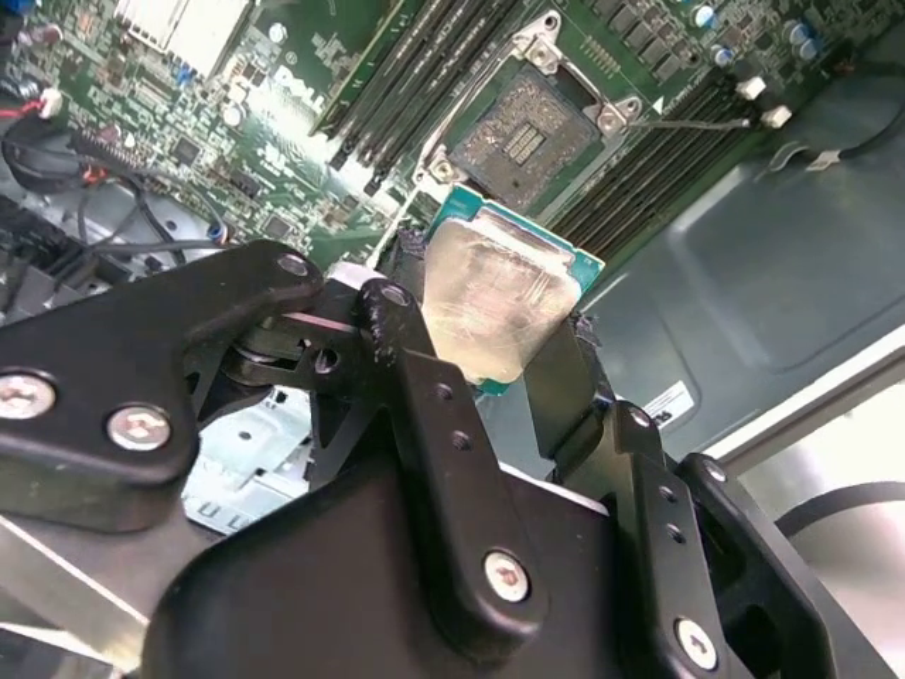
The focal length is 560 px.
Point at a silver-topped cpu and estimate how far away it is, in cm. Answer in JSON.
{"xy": [499, 304], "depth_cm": 14.7}
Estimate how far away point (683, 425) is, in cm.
22.4
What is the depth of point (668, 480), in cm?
9.8
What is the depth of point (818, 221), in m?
0.230
